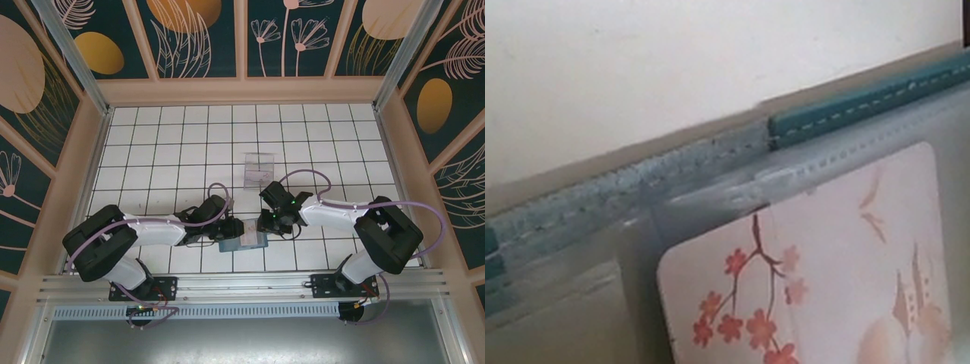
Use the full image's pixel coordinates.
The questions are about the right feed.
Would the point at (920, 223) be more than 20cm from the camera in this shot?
no
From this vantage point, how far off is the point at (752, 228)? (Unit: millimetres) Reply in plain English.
The camera sees the point at (752, 228) at a depth of 97mm.
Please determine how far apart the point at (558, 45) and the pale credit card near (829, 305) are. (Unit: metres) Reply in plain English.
The direct distance between the point at (558, 45) and the pale credit card near (829, 305) works out to 0.05m.
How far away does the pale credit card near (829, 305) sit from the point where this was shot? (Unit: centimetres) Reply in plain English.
The depth of the pale credit card near (829, 305) is 11cm.
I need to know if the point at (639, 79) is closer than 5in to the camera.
yes
